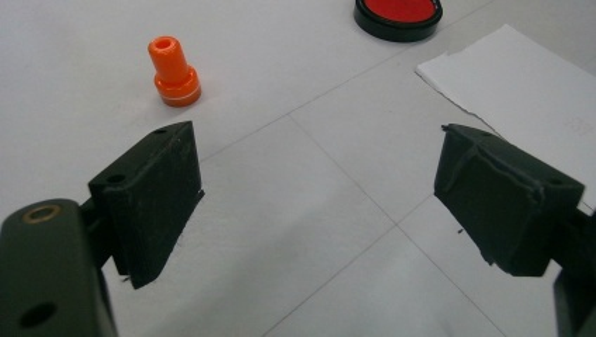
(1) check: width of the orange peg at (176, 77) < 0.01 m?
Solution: No
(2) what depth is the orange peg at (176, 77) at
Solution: 7.0 in
